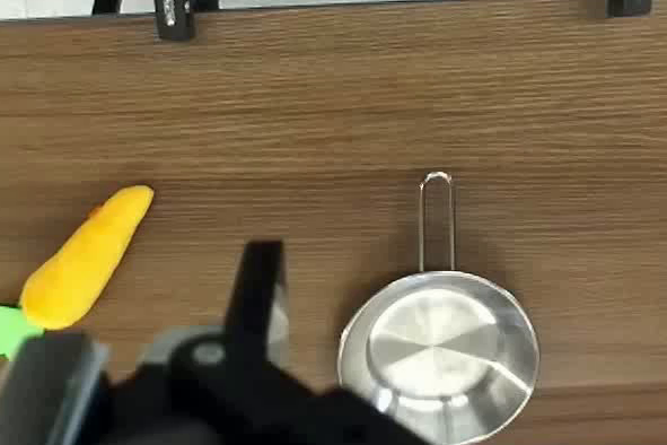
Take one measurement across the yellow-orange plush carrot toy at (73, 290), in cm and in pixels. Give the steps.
Actual span ≈ 4.0 cm
Endpoints: (47, 260), (91, 309)
Span in pixels = √((91 - 47)² + (309 - 260)²) = 66 px
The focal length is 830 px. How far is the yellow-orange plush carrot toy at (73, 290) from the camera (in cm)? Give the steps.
Depth = focal length × actual span / span in pixels = 830 × 4.0 / 66 = 50.3 cm
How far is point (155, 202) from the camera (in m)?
0.548
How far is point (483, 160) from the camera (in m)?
0.544
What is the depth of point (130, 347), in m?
0.585
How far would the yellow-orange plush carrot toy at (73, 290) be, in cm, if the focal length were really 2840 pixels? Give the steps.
Depth = focal length × actual span / span in pixels = 2840 × 4.0 / 66 = 172.1 cm
